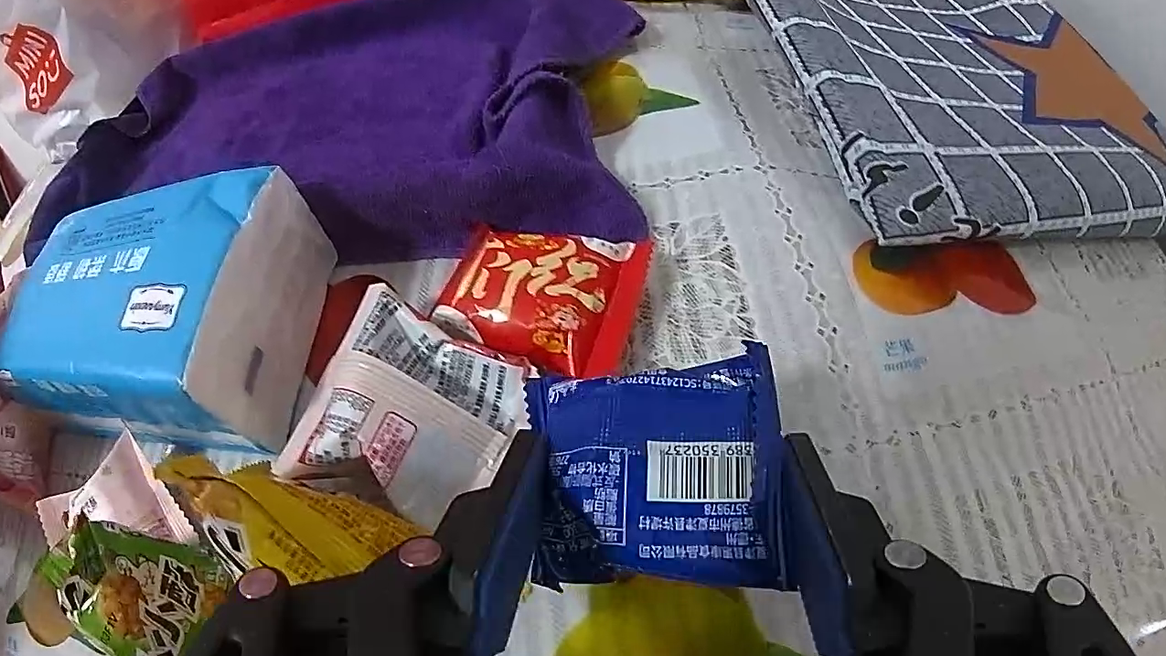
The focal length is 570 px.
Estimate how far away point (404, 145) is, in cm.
23.3
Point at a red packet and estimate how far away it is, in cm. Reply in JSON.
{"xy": [557, 302], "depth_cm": 16.3}
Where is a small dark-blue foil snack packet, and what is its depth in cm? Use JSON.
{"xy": [663, 463], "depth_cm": 10.3}
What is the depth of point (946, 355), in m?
0.175
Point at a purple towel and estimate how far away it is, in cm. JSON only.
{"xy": [420, 112], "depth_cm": 25.2}
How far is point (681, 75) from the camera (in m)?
0.274
